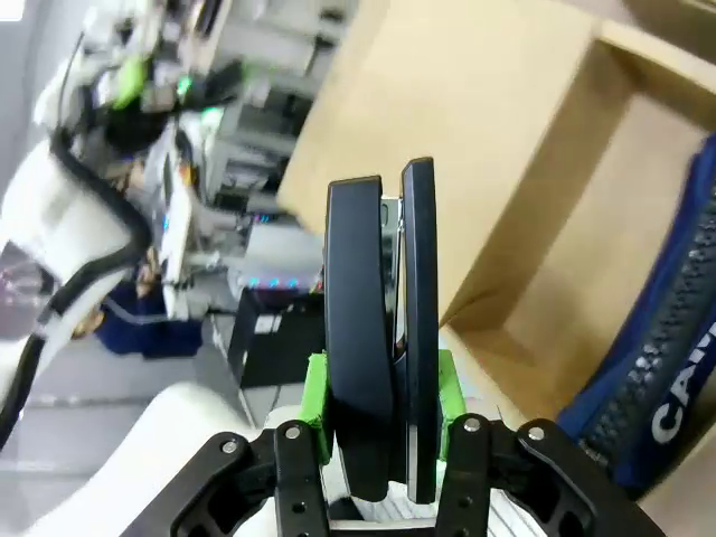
The range from the camera to the point at (239, 448) is 10 cm.
The range from the camera to the black stapler at (379, 324) is 12 cm.
The range from the camera to the point at (111, 406) is 271 cm.
The range from the camera to the point at (308, 158) is 36 cm.
The range from the camera to the point at (67, 453) is 225 cm.
